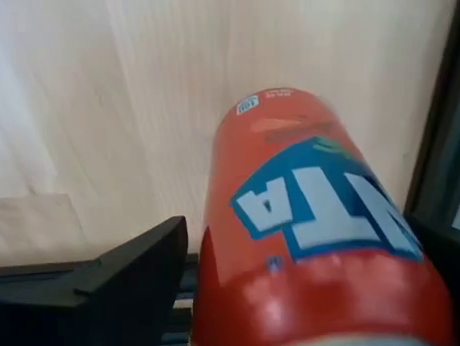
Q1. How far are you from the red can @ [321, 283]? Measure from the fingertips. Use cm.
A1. 4.2 cm

